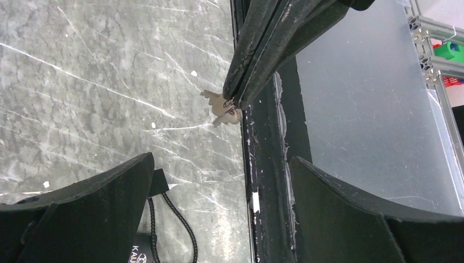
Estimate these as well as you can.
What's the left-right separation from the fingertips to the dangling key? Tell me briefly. For the dangling key: 0.4 cm to the right.
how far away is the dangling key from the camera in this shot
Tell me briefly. I'd estimate 11.0 cm.
